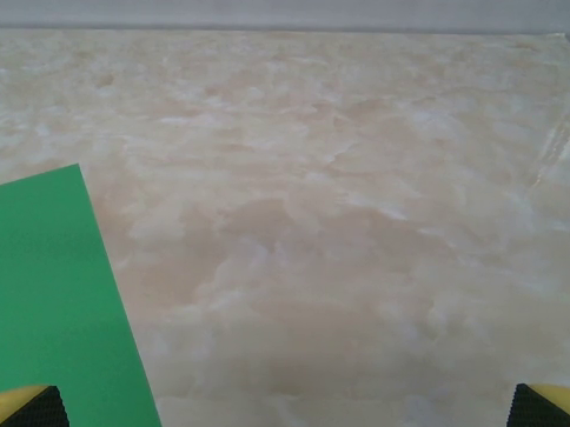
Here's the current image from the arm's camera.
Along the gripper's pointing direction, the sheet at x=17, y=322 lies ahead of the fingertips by 94 millimeters.
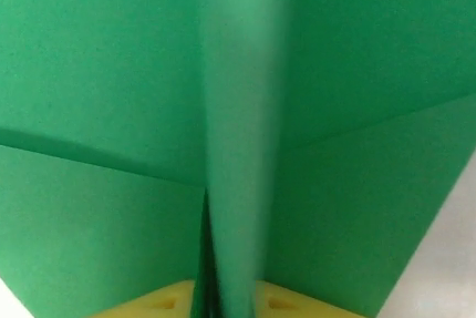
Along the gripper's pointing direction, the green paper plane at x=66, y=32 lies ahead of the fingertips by 17 millimeters.
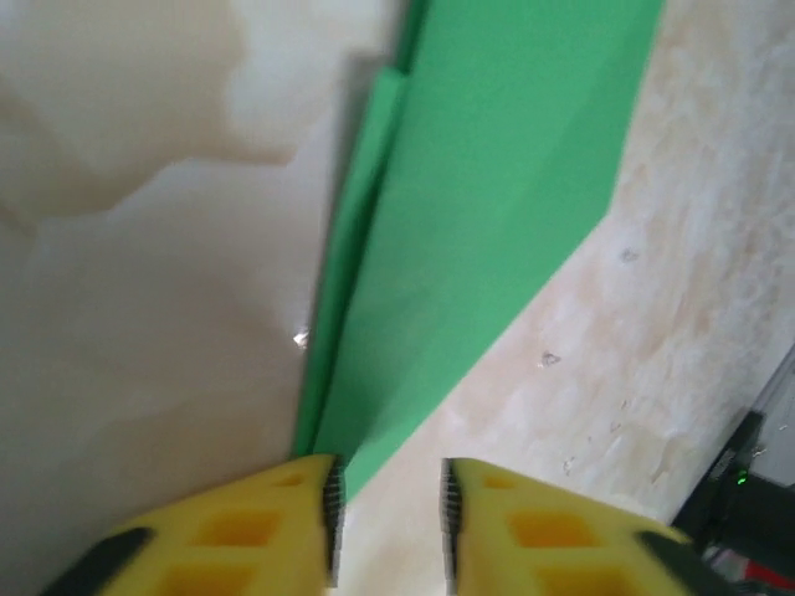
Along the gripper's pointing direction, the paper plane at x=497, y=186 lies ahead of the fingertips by 37 millimeters.
